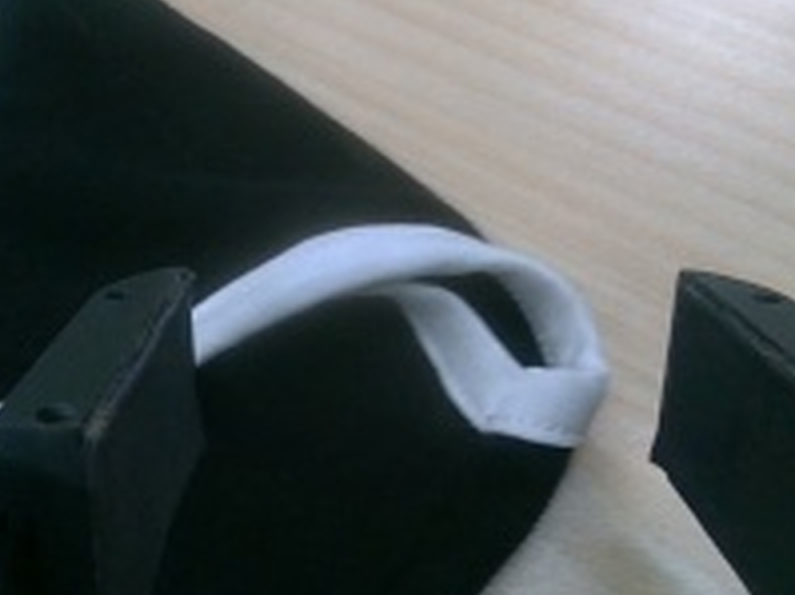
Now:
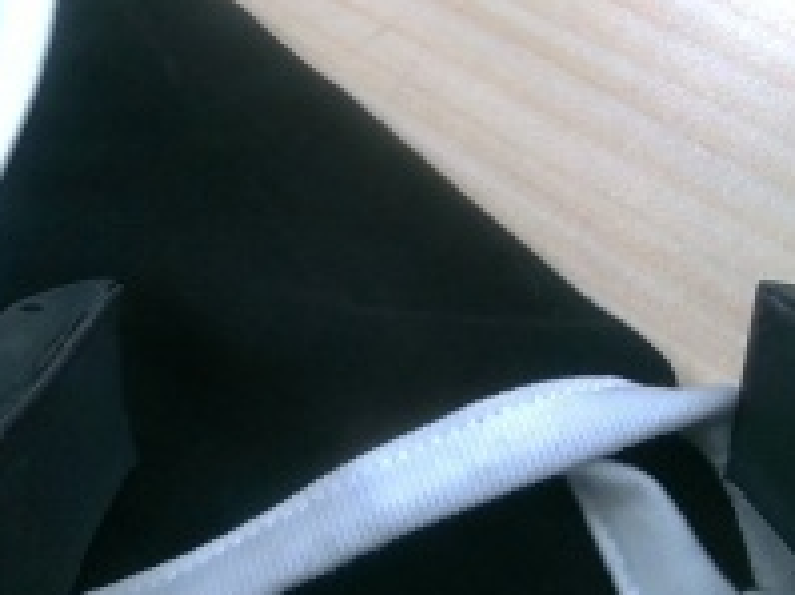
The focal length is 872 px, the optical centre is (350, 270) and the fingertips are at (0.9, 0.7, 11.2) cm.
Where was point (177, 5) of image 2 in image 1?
out of view
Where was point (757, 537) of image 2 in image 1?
[545, 334]
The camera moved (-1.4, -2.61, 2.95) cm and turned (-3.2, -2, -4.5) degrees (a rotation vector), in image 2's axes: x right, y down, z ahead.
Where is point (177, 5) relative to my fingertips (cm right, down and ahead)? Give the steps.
Match in image 1: out of view, so can't triangulate
Depth by eye ≈ 13.7 cm
Right of the camera = (x - centre x) · depth / focal length = (177 - 350) · 13.7 / 872 = -2.7 cm
Down from the camera = (y - centre y) · depth / focal length = (5 - 270) · 13.7 / 872 = -4.2 cm
Offset = (right, down, depth) - fingertips = (-2.7, -4.2, 13.7) - (0.9, 0.7, 11.2) = (-3.6, -4.9, 2.5) cm
Between the fingers? no
